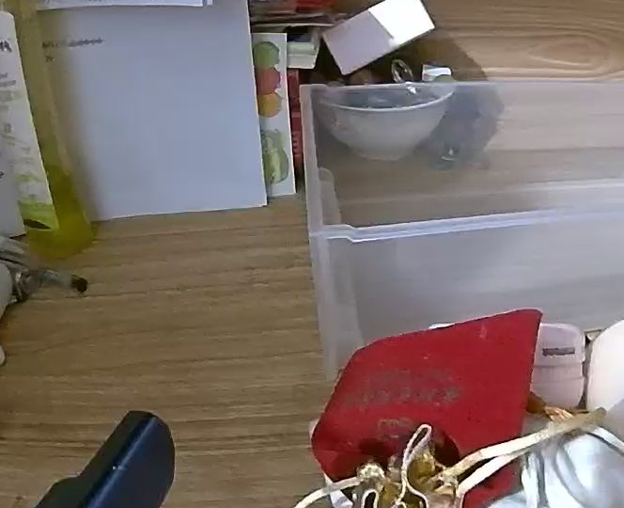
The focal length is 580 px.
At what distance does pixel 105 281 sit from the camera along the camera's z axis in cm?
32.8

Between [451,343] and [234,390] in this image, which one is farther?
[234,390]

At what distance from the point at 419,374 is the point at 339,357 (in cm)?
8.7

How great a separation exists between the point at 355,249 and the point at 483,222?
0.05m

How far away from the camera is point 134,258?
0.35 meters

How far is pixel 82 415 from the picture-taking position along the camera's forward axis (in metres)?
0.25

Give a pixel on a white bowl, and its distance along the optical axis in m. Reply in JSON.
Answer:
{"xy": [385, 113], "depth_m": 0.351}

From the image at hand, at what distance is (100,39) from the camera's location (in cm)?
32.0

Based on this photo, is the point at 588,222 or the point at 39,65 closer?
the point at 588,222

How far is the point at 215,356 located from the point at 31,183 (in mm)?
162

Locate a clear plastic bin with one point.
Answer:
[555,207]

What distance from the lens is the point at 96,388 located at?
0.26 m

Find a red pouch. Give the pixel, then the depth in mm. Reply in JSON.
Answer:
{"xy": [423, 396], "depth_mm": 160}

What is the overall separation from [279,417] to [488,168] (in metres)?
0.23

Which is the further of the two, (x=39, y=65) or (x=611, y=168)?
(x=611, y=168)

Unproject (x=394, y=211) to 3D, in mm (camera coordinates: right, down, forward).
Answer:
(52, -27, 361)

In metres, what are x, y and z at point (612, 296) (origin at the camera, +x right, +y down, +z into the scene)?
(0.139, 0.020, 0.243)

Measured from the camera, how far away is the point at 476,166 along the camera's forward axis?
377 mm

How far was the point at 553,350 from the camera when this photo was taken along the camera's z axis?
181 millimetres

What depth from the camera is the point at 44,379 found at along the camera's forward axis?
0.874ft
